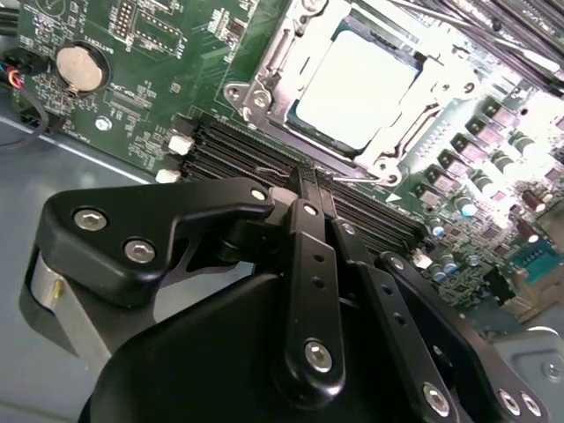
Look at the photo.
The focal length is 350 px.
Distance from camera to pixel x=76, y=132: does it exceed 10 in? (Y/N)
N
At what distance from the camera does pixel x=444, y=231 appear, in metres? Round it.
0.20 m
